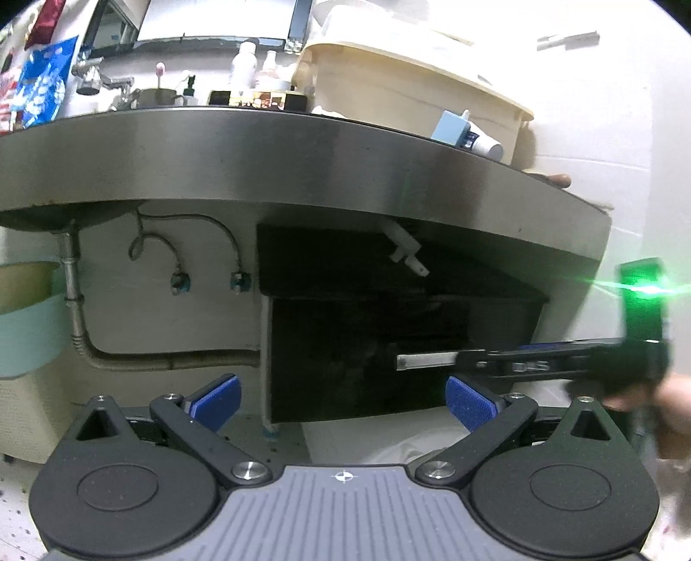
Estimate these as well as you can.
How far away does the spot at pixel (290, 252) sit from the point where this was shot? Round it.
Roughly 51 cm
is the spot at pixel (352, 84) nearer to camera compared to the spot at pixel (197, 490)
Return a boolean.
False
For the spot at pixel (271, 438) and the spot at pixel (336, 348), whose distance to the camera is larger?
The spot at pixel (271, 438)
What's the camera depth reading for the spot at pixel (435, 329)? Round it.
Roughly 43 cm
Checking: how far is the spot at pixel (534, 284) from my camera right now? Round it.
Roughly 53 cm
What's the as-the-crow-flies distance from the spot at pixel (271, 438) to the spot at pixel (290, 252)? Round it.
Roughly 61 cm
